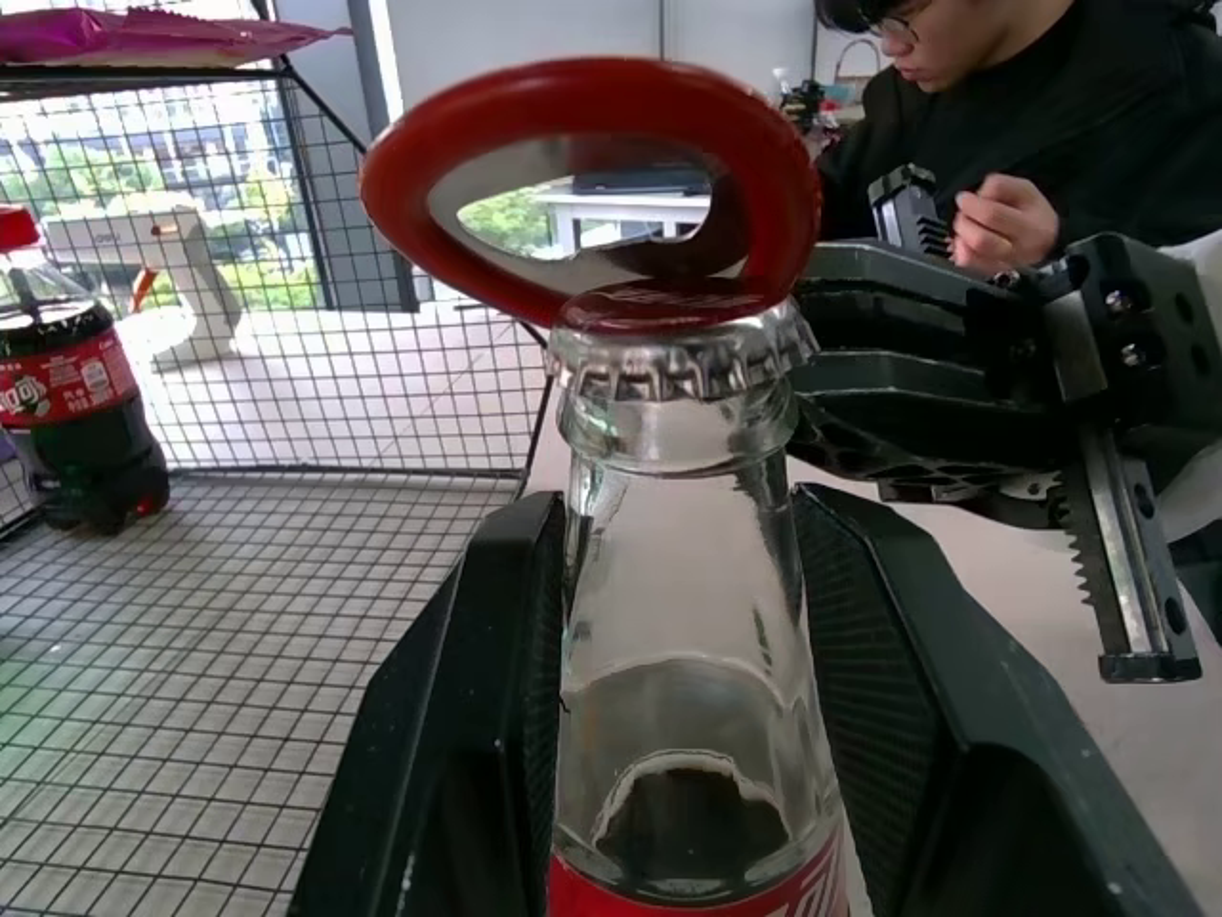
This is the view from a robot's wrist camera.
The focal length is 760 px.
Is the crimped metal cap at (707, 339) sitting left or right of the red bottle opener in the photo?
right

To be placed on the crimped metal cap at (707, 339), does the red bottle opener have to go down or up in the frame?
down

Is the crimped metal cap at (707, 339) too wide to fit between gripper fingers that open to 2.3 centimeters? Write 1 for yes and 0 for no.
0

